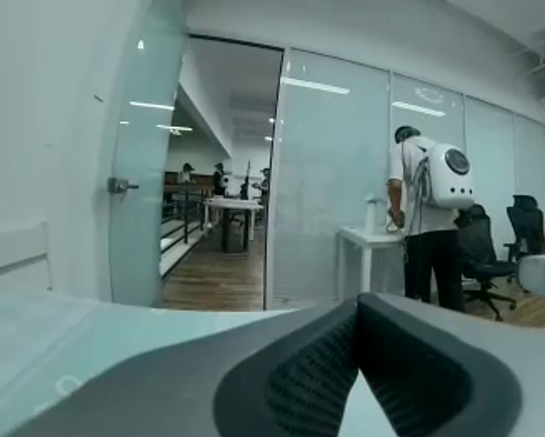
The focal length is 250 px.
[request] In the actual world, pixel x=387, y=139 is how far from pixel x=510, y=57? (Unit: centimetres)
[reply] 278
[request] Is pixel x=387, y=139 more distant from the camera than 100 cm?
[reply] yes
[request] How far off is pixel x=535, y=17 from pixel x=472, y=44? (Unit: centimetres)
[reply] 91
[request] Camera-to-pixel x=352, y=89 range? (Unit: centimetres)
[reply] 197
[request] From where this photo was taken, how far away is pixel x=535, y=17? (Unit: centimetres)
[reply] 126
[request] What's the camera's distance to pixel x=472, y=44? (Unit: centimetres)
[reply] 199
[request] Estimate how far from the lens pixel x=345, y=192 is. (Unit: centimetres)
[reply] 206
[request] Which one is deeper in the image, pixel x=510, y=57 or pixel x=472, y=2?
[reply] pixel x=510, y=57
